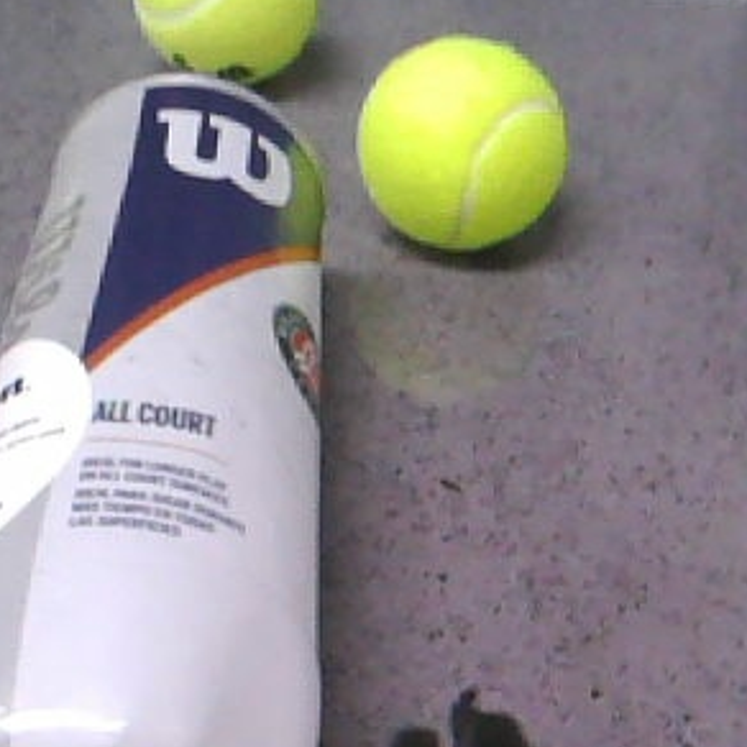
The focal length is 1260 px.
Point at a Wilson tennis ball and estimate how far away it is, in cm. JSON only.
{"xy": [459, 144], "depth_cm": 38.0}
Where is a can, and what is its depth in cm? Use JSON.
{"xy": [101, 704], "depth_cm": 19.5}
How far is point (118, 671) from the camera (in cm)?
19.9
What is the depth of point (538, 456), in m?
0.349
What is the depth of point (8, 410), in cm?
24.3
